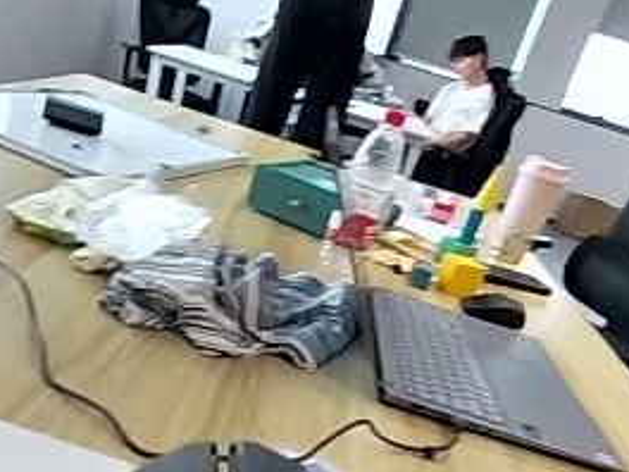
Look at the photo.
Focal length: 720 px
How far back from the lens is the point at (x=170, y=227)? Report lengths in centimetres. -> 78.4
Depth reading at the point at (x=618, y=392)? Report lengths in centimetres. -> 93.7
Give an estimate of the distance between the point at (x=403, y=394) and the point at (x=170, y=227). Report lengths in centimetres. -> 30.3
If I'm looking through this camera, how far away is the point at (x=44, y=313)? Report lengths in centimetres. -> 63.0
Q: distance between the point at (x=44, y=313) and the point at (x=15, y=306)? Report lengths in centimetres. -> 2.6
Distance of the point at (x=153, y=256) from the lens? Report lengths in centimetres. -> 74.2
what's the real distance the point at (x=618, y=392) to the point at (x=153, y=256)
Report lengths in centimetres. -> 59.8
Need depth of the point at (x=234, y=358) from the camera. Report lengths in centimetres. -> 66.9
